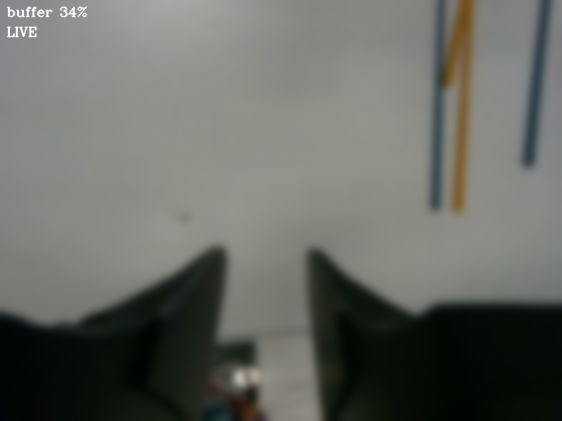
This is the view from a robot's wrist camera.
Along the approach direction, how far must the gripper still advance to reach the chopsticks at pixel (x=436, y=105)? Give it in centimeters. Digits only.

19.1

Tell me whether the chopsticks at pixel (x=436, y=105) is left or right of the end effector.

right

